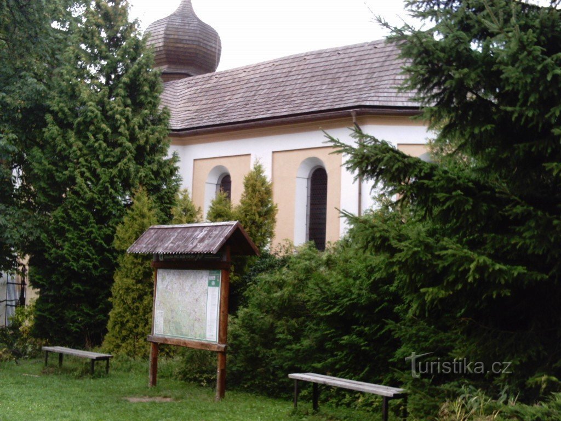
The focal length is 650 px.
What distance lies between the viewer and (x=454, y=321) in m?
6.73

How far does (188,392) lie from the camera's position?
1029 cm

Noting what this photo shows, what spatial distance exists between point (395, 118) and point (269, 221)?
4521mm

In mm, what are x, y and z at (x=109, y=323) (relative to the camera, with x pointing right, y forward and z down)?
(-3672, 14039, 2423)

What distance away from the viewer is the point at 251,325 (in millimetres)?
11047

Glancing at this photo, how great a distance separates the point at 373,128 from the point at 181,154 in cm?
703

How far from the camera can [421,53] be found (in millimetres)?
6297

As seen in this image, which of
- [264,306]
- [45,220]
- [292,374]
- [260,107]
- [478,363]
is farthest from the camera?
[260,107]

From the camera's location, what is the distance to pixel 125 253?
1466 cm

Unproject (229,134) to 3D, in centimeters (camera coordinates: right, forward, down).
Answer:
(-158, 2011, -236)

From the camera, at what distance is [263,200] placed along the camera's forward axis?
50.1 ft

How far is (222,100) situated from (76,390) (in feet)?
43.3

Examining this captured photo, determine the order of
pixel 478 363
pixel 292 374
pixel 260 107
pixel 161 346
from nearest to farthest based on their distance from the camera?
pixel 478 363 → pixel 292 374 → pixel 161 346 → pixel 260 107

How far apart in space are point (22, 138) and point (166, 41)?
1151 cm

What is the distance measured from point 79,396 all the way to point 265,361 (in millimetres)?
2936

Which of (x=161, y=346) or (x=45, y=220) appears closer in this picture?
(x=161, y=346)

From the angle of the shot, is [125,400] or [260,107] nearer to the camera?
[125,400]

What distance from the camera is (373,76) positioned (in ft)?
60.2

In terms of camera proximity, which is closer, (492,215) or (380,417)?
(492,215)

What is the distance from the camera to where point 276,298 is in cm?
1088

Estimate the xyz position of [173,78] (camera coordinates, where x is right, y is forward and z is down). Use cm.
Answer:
(-448, 2741, -553)

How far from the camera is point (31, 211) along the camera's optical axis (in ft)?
54.9

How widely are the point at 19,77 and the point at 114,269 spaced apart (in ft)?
19.3
